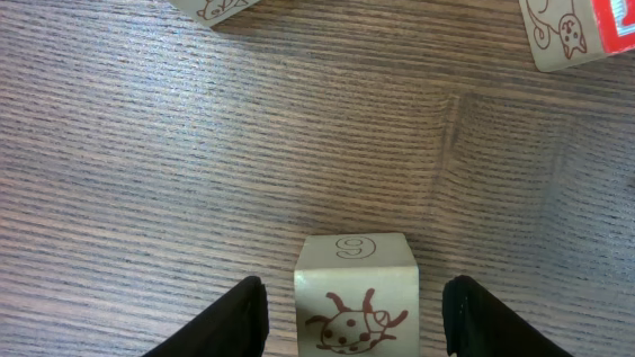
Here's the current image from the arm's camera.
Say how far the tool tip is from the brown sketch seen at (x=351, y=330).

0.9 cm

